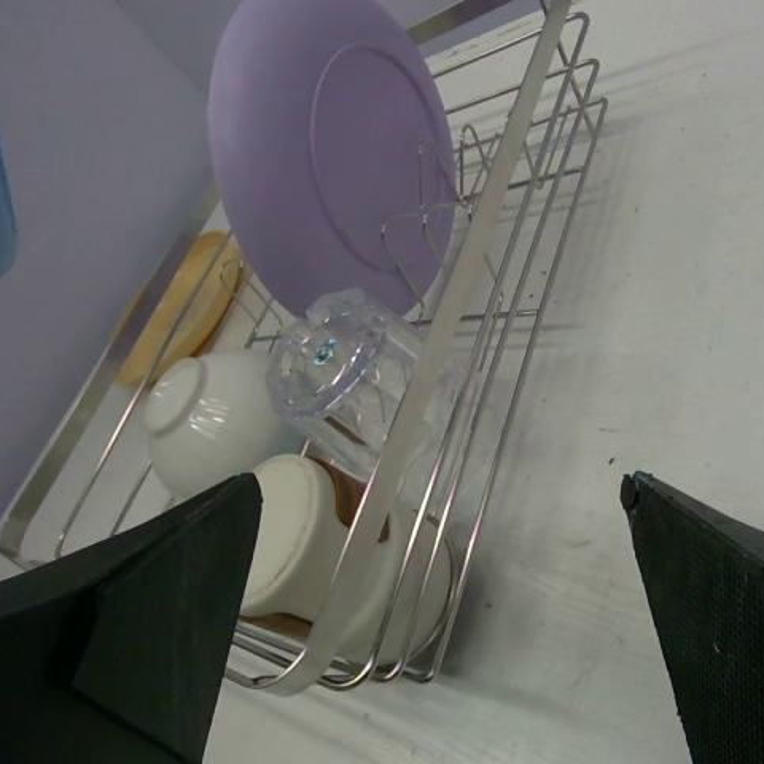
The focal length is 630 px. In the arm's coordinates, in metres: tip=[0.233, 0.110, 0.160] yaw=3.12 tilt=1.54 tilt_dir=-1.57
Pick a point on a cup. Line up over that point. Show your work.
Cup: at (322, 549)
Where the gripper would land: (661, 627)
Gap right in the picture ≈ -0.083 m
Gap up in the picture ≈ 0.015 m
Picture right, in the arm's axes = (cos(yaw), sin(yaw)) = (cos(3.12), sin(3.12)) = (-1.000, 0.022)
Picture up, in the arm's axes = (-sin(yaw), cos(yaw)) = (-0.022, -1.000)
Move = gap right * picture right + gap up * picture up = -0.083 * (-1.000, 0.022) + 0.015 * (-0.022, -1.000) = (0.083, -0.017) m
Target = tip + move = (0.233, 0.110) + (0.083, -0.017) = (0.316, 0.093) m
Distance to move = sqrt(0.083^2 + (-0.017)^2) = 0.085 m
Lined up to begin with (within 0.02 m)? 0.085 >= 0.02, so no
